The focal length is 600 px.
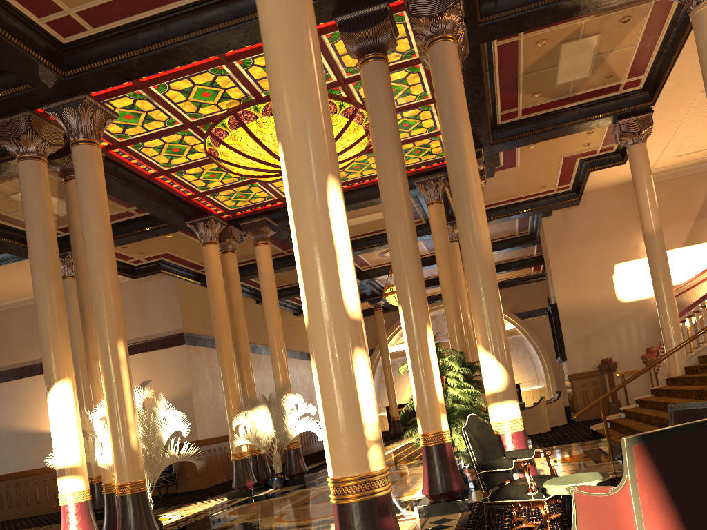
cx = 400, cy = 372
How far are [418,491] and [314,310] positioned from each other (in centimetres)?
572

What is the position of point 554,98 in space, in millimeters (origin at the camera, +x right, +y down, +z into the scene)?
(2653, -4858, 10656)

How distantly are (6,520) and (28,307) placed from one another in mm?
6208

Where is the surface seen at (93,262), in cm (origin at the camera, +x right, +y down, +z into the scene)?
(-394, -140, 767)

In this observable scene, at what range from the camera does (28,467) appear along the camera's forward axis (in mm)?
17414

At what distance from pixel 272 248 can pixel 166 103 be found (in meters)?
7.92

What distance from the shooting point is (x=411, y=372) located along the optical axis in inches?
272

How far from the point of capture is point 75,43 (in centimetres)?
710

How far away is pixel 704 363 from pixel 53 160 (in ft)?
36.5

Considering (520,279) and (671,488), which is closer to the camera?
(671,488)

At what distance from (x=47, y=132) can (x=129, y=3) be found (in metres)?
2.37

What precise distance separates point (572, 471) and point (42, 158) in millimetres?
8322

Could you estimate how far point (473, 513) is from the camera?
644 centimetres

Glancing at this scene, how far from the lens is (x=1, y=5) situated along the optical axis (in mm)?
6314

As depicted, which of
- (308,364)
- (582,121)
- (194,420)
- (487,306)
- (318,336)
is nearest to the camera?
(318,336)

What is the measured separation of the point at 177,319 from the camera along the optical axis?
16.7 m

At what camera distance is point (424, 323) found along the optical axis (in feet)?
22.6

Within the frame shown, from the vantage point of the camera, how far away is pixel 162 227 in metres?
12.8

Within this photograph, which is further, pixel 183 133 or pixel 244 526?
pixel 183 133

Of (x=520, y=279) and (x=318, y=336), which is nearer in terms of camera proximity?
(x=318, y=336)

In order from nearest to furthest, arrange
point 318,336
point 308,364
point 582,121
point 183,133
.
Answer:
1. point 318,336
2. point 183,133
3. point 582,121
4. point 308,364

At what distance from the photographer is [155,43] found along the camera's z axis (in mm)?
7048

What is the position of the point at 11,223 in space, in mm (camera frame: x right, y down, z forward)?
(-7772, -2953, 11917)
